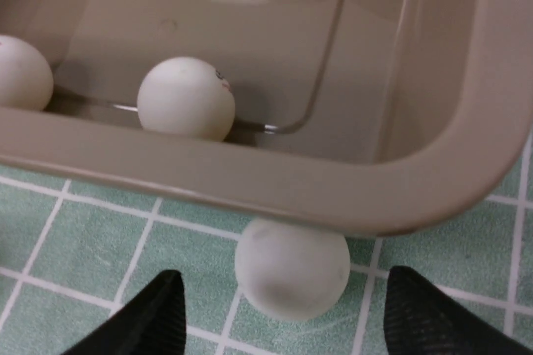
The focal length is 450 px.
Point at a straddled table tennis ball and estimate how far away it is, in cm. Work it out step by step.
Location: (292, 259)
Edge pixels: (235, 262), (346, 284)
Apparent span = √((346 - 235)² + (284 - 262)²) = 113 px
Real span ≈ 3.7 cm
Depth = focal length × real span / apparent span = 450 × 3.7 / 113 = 14.7 cm
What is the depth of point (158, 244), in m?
0.188
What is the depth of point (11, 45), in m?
0.198
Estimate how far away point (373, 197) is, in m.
0.087
